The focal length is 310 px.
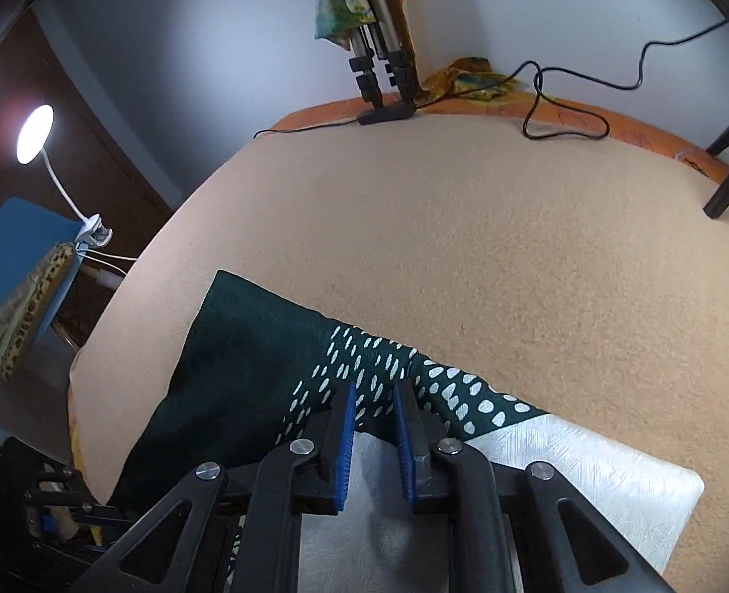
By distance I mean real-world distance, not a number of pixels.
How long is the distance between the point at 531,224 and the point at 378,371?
0.12 meters

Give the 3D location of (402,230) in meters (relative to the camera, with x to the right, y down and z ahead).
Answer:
(0.023, -0.041, 0.185)

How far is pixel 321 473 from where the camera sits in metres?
0.07

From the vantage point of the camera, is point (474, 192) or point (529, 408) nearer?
point (529, 408)

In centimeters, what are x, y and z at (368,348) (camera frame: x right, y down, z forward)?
(0.2, 2.3, 13.6)

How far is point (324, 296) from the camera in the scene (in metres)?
0.17

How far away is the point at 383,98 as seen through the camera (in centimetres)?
34.4

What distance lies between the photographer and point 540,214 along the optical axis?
0.15m

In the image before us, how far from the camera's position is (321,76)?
0.40 m

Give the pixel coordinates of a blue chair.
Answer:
(16,242)

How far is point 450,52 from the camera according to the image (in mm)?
267

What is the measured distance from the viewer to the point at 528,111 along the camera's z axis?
229 millimetres

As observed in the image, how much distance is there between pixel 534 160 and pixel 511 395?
17.3 centimetres

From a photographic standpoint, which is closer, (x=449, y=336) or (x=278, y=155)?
(x=449, y=336)

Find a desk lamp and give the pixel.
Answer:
[36,135]

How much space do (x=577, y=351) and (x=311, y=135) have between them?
36.7cm

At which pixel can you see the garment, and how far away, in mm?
(249, 361), 163 mm

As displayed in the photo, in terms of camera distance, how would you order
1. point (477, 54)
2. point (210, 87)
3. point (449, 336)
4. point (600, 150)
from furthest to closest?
point (210, 87) > point (477, 54) > point (600, 150) > point (449, 336)

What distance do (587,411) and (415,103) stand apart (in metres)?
0.34

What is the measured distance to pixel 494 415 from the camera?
94mm
